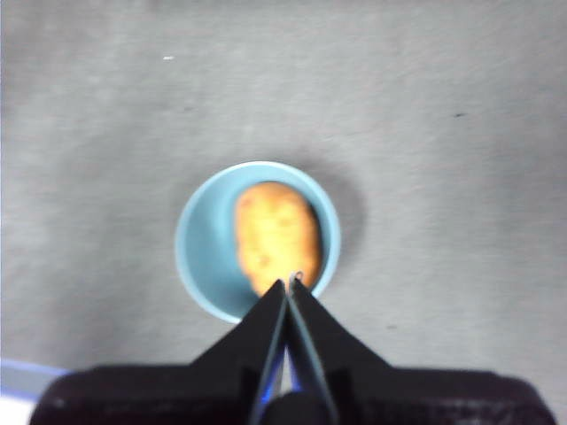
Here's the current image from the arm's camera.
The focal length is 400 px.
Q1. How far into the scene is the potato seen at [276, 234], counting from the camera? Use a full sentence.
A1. The depth of the potato seen at [276, 234] is 287 mm.

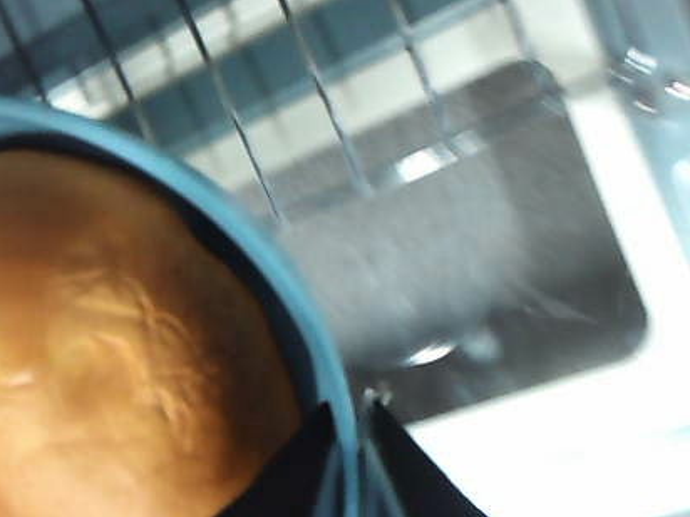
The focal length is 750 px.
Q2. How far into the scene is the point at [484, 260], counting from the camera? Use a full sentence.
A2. The depth of the point at [484, 260] is 257 mm.

